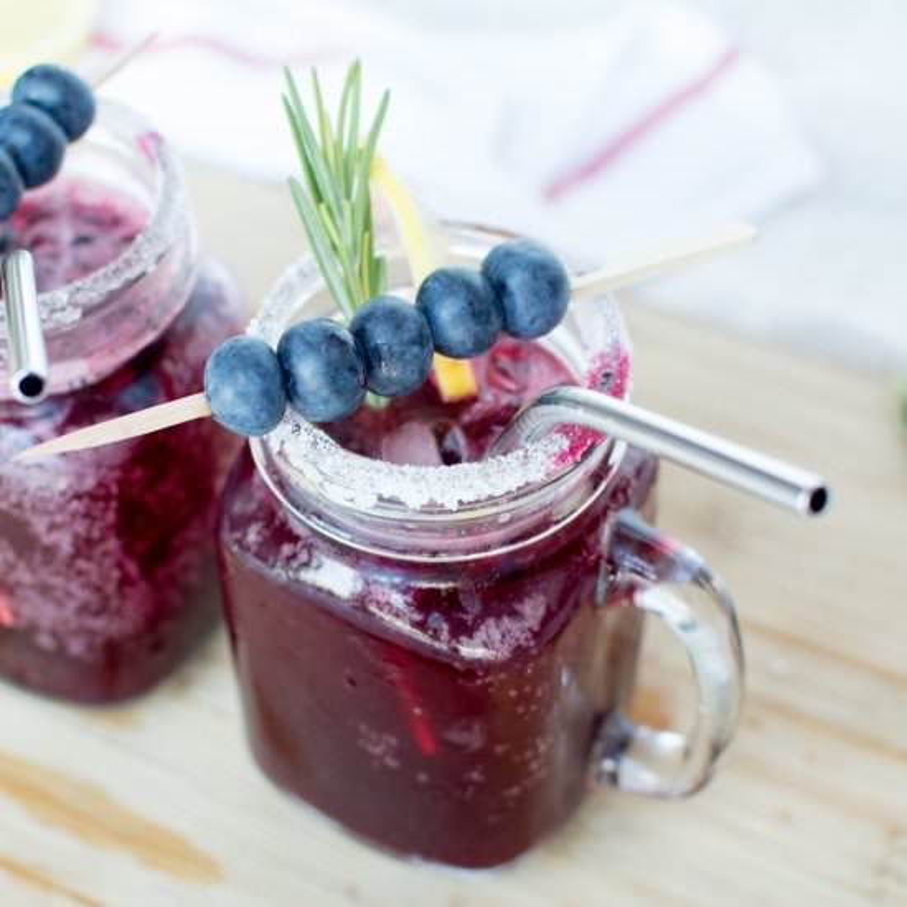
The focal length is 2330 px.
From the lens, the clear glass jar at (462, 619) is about 17 inches away.
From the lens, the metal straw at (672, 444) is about 15 inches away.
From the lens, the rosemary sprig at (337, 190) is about 18 inches away.
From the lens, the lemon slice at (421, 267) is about 18 inches away.
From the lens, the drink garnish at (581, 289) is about 17 inches away.
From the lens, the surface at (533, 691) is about 18 inches away.
